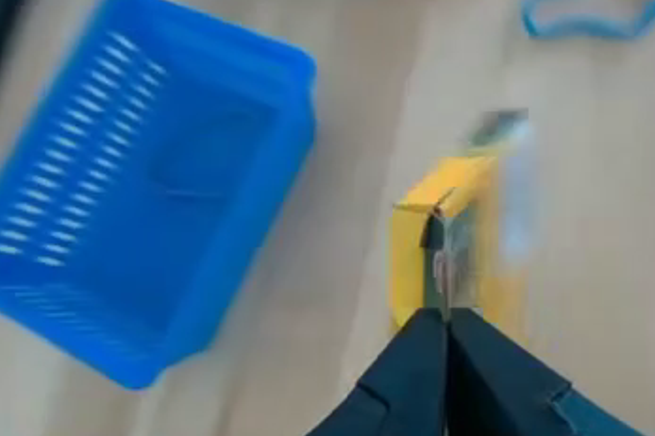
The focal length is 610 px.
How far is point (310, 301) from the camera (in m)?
0.291
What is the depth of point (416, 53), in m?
0.310
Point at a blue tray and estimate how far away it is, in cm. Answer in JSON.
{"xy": [116, 234], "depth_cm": 31.5}
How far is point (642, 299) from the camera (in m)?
0.264
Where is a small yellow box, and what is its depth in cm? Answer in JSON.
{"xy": [463, 214], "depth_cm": 12.2}
